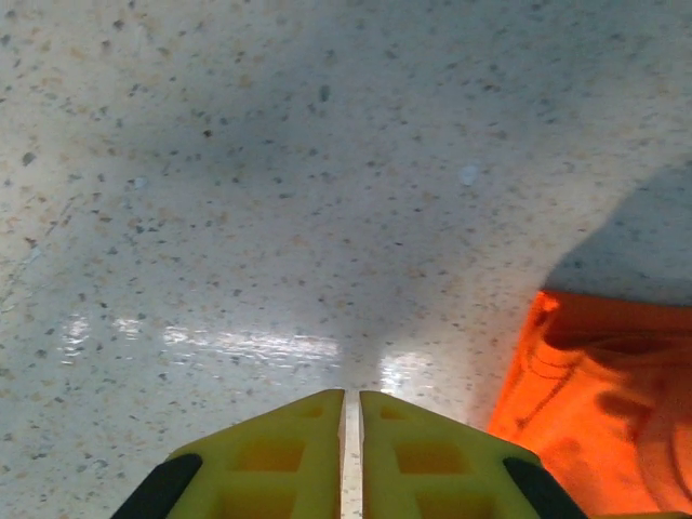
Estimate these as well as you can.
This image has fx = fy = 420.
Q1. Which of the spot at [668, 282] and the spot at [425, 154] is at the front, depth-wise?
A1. The spot at [425, 154]

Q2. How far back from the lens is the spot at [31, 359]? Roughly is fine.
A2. Approximately 6 in

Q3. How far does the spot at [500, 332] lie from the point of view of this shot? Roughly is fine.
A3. Approximately 8 in

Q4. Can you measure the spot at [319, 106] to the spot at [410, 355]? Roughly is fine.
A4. Approximately 4 in

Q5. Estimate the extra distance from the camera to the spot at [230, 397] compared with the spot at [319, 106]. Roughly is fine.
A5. Approximately 1 in

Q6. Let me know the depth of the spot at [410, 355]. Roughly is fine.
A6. Approximately 7 in

